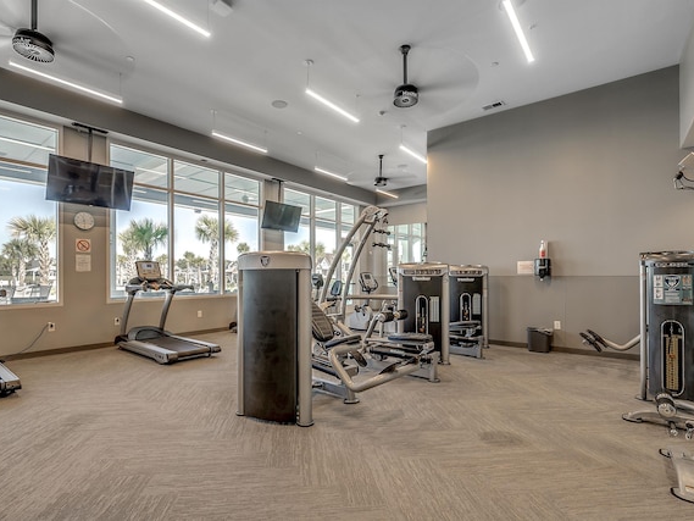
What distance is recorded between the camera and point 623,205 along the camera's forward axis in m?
5.61

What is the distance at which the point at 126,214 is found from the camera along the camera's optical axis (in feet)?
21.3

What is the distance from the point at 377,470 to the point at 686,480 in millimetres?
1711

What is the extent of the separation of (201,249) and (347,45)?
16.5ft

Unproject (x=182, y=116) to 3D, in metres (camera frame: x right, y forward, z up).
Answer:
(-2.94, 6.53, 2.57)

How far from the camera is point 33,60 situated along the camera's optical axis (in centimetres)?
330

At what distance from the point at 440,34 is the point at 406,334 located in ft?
11.9

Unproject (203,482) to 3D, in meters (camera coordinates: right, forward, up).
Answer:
(-0.84, 2.15, -1.30)

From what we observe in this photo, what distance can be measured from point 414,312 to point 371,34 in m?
3.58

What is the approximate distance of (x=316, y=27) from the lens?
4309 mm

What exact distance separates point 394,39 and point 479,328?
4.27 meters

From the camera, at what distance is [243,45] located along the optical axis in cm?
458

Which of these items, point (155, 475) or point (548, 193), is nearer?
point (155, 475)

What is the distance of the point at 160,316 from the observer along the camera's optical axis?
6680mm

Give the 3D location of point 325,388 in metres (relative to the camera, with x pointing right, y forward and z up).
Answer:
(-0.23, 3.79, -1.31)

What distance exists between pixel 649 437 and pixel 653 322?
3.79 feet

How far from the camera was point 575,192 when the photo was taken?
5974 millimetres

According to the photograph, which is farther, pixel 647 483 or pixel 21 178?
pixel 21 178

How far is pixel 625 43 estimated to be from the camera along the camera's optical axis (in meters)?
4.77

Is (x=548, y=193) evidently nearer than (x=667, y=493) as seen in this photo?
No

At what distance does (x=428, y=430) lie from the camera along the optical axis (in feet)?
9.58

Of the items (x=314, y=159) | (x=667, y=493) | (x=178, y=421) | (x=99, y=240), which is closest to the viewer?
(x=667, y=493)

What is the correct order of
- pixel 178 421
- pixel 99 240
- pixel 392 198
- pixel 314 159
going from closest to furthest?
pixel 178 421 < pixel 99 240 < pixel 314 159 < pixel 392 198
